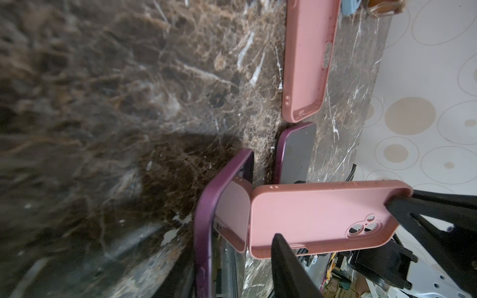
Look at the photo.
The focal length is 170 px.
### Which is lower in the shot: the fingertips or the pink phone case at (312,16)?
the fingertips

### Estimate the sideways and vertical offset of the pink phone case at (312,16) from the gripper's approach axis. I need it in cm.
right by 7 centimeters, then up by 12 centimeters

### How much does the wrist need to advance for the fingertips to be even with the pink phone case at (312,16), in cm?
11 centimeters

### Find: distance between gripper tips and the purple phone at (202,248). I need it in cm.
3 centimeters

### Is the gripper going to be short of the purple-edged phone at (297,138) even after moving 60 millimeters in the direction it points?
yep

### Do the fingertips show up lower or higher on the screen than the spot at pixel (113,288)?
higher

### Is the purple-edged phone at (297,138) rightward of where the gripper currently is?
yep

